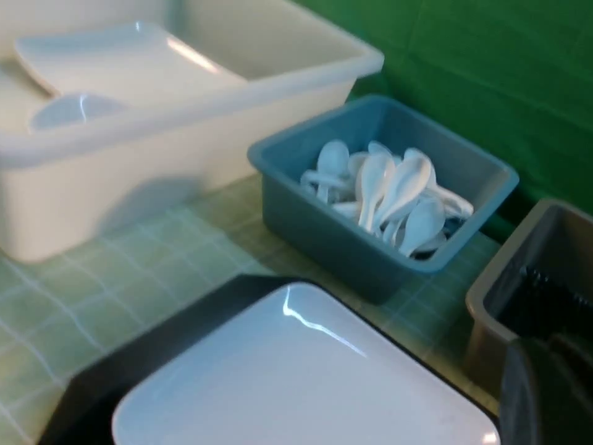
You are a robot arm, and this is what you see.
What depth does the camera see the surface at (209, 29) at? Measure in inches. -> 34.3
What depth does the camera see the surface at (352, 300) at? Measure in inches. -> 22.6
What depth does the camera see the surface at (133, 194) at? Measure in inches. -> 21.2
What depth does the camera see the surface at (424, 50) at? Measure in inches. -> 28.3
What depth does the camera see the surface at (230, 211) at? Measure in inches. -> 25.0
